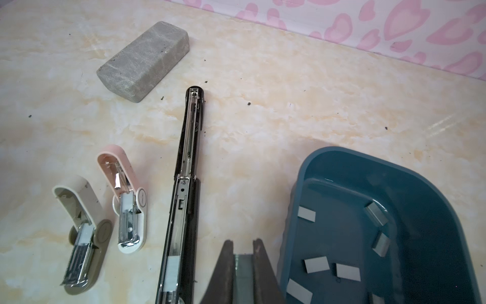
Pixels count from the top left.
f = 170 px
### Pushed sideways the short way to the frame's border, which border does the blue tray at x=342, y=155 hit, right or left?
right

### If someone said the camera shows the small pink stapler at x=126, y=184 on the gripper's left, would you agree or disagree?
agree

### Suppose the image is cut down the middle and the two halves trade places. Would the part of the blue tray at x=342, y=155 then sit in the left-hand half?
yes

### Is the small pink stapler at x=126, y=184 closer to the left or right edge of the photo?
left

